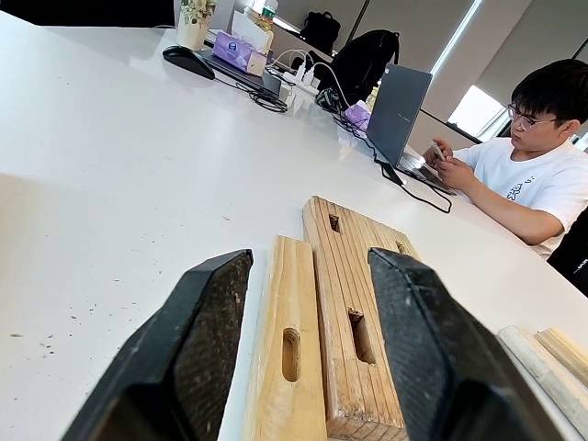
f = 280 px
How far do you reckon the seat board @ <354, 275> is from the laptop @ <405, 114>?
70.1 centimetres
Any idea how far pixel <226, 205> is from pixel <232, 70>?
63.6 centimetres
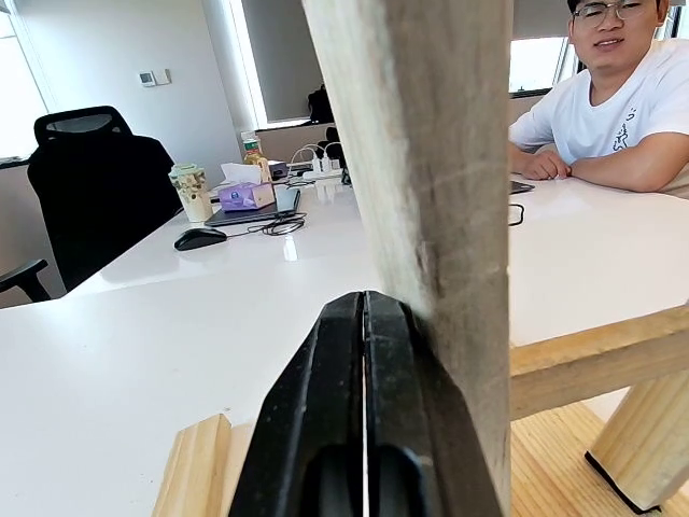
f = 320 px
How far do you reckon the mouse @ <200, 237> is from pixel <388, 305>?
69.8 centimetres
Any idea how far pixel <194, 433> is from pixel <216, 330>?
16.5 centimetres
